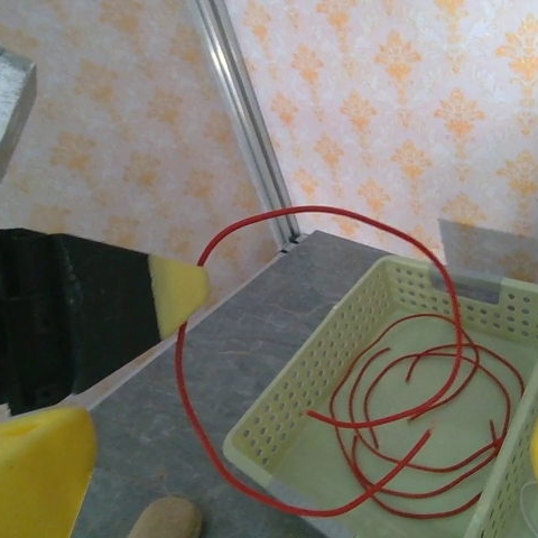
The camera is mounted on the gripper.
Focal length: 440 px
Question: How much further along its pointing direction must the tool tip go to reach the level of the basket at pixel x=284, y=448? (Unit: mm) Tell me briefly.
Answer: 250 mm from the fingertips.

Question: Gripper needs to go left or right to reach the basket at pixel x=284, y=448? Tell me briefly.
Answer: That's left.

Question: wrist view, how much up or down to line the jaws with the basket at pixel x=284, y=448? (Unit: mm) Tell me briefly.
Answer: Jog 290 mm down.

